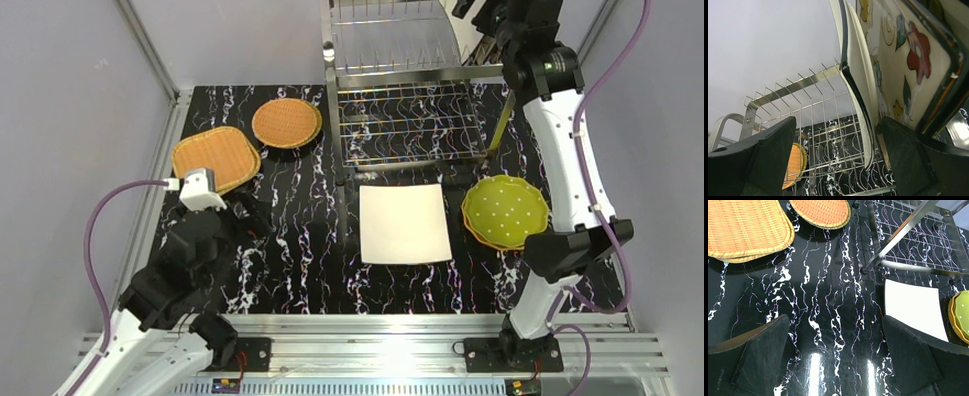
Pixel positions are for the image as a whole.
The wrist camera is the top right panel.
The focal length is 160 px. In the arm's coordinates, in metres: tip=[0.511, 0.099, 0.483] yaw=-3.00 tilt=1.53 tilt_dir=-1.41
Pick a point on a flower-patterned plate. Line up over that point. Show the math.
Flower-patterned plate: pixel (908, 69)
Spot straight below the gripper: (898, 189)
Gap right in the image ~ 0.069 m
Gap up in the image ~ 0.017 m
Image right, in the arm's axes = (cos(yaw), sin(yaw)) = (cos(-3.00), sin(-3.00)) = (-0.990, -0.141)
Image up, in the arm's axes = (-sin(yaw), cos(yaw)) = (0.141, -0.990)
Move = gap right * image right + gap up * image up = 0.069 * (-0.990, -0.141) + 0.017 * (0.141, -0.990) = (-0.066, -0.027) m
Goal = tip + move = (0.511, 0.099) + (-0.066, -0.027) = (0.445, 0.072) m
Length of the move = sqrt((-0.066)**2 + (-0.027)**2) = 0.071 m
Lined up to begin with (within 0.02 m)? 0.071 >= 0.02, so no
